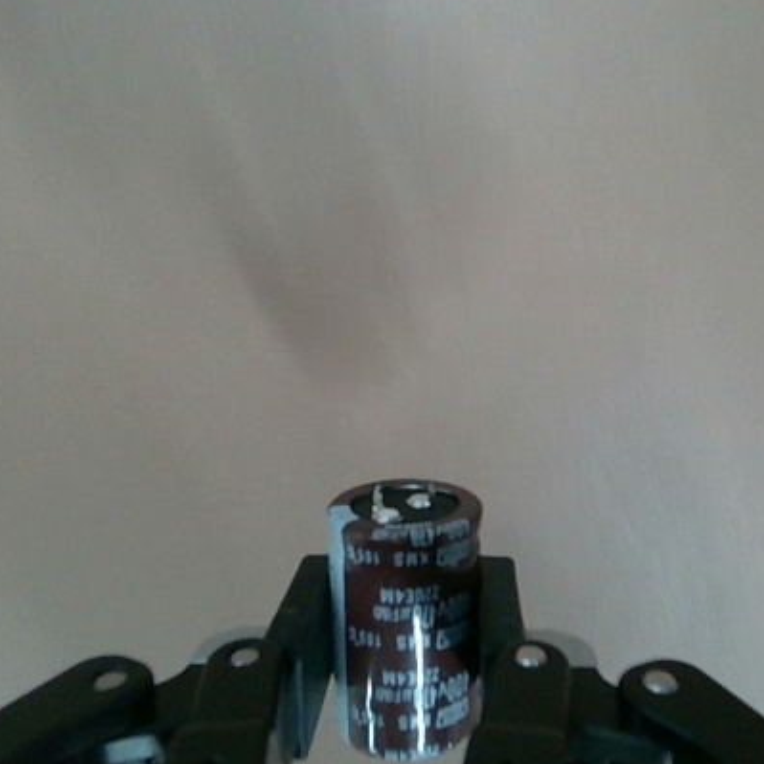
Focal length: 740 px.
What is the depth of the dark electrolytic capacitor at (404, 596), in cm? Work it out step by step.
True span: about 5.2 cm
Edges: (404, 479), (404, 761)
Span in the image = 761 - 479 = 282 px
Depth = focal length * true span / span in the image = 740 * 5.2 / 282 = 13.6 cm
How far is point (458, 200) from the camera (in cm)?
23.1
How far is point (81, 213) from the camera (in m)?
0.236
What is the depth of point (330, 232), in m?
0.235
